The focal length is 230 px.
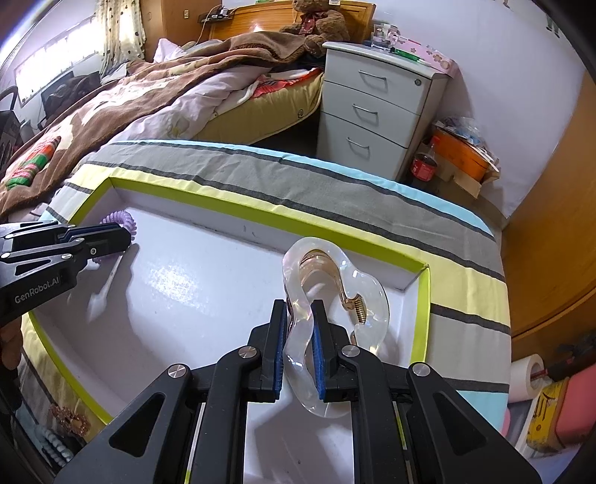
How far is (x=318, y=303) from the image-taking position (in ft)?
0.34

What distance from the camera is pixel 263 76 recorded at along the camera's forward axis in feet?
2.12

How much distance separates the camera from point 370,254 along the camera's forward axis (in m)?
0.13

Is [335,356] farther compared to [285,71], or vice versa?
[285,71]

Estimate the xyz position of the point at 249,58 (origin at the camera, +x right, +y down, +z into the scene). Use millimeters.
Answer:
(-159, -650, 562)

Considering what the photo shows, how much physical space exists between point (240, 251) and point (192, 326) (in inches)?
2.39

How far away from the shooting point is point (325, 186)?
19.9 centimetres

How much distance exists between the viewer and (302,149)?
1044 millimetres

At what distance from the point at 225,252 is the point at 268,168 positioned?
0.10 metres

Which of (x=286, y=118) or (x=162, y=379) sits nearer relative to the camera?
(x=162, y=379)

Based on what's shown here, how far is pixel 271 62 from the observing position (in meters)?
0.64

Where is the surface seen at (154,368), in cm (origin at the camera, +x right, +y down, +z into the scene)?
(-8.8, 7.3, 10.7)

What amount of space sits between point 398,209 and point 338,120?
2.538 feet

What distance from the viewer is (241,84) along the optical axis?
23.37 inches

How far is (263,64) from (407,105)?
1.722 ft

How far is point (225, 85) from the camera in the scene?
53.4 cm

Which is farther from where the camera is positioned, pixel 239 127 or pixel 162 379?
pixel 239 127

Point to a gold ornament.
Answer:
(69, 419)
